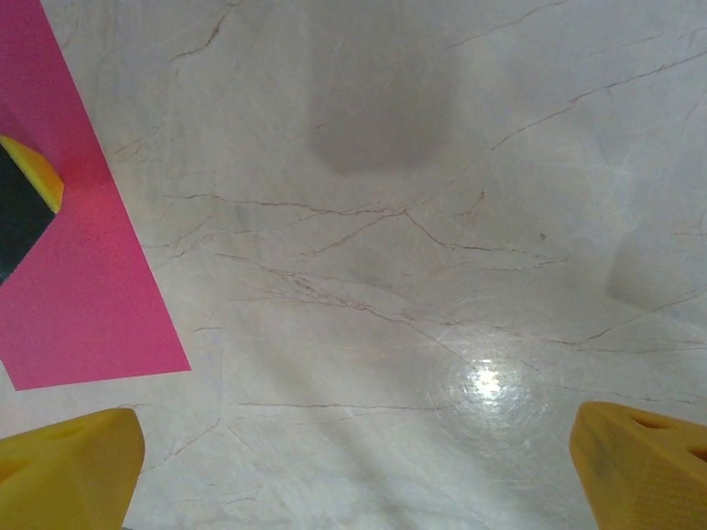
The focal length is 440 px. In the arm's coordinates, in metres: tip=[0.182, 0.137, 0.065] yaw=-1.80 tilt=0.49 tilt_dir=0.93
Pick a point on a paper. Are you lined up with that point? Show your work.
Paper: pixel (77, 277)
Going straight down, the gripper lands at: (431, 330)
Gap right in the picture ~ -0.193 m
Gap up in the picture ~ -0.006 m, after correcting for the viewing angle (in raw pixels, the point is above the landing spot)
Picture right, in the arm's axes = (cos(yaw), sin(yaw)) = (cos(-1.80), sin(-1.80)) = (-0.227, -0.974)
Picture up, in the arm's axes = (-sin(yaw), cos(yaw)) = (0.974, -0.227)
Move = gap right * picture right + gap up * picture up = -0.193 * (-0.227, -0.974) + (-0.006) * (0.974, -0.227) = (0.038, 0.189) m
Goal = tip + move = (0.182, 0.137) + (0.038, 0.189) = (0.220, 0.326) m
Distance to move = sqrt(0.038**2 + 0.189**2) = 0.193 m
Lined up (within 0.02 m)? 0.193 >= 0.02, so no
